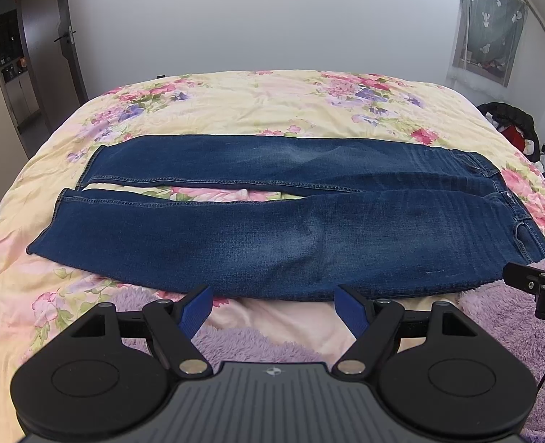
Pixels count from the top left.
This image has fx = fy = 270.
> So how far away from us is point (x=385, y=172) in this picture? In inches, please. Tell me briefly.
The z-distance from the camera to point (x=385, y=172) is 19.9 inches.
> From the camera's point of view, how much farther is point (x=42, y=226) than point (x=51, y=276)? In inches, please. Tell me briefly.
The range offset of point (x=42, y=226) beyond point (x=51, y=276) is 3.1 inches.
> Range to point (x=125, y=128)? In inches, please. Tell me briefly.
The z-distance from the camera to point (x=125, y=128) is 26.0 inches.
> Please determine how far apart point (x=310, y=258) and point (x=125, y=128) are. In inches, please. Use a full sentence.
Measured in 3D, the distance from point (x=310, y=258) to point (x=125, y=128) is 25.7 inches.
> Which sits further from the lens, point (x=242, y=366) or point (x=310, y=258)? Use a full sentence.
Checking point (x=310, y=258) against point (x=242, y=366), the farther from the camera turns out to be point (x=310, y=258).
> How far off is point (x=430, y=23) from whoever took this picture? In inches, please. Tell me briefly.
By my estimate, point (x=430, y=23) is 58.5 inches from the camera.
